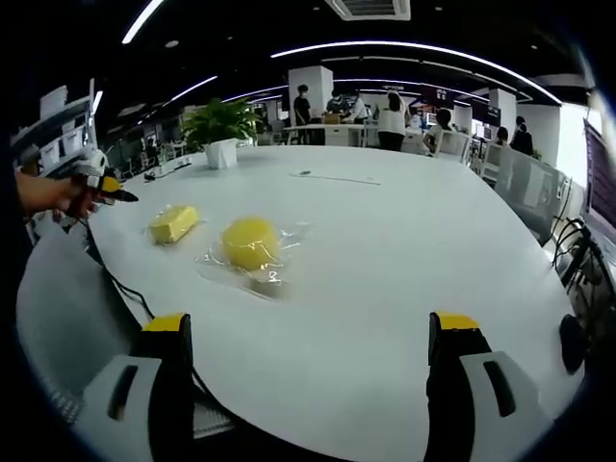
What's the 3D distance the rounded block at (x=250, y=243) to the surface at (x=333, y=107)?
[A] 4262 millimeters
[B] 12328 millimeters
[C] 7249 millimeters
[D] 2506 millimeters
[A]
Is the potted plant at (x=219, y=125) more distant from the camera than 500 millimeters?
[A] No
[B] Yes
[B]
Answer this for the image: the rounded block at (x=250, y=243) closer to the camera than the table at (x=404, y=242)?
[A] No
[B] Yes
[B]
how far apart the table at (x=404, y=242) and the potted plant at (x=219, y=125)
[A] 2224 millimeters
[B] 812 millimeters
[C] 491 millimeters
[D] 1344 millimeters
[B]
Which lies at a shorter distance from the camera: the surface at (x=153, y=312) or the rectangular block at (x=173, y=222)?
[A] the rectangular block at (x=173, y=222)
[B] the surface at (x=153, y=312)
[B]
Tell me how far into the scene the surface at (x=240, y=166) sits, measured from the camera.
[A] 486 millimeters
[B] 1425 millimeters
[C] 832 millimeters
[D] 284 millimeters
[C]
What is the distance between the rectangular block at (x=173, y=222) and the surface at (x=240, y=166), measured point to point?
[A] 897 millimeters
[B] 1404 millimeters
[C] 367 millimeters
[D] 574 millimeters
[D]
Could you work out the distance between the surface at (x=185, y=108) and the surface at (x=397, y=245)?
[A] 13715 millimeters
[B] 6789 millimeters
[B]
